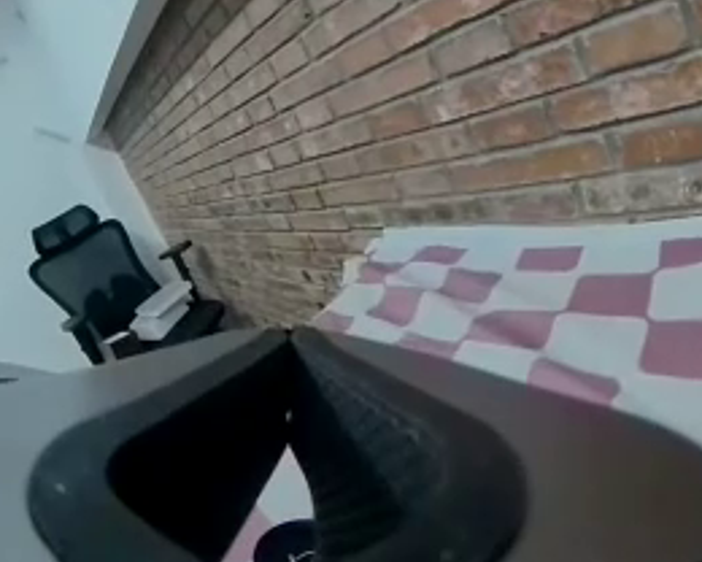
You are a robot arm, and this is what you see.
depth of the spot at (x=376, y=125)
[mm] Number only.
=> 649
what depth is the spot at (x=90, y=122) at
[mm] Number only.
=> 1584
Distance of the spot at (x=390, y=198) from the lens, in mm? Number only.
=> 748
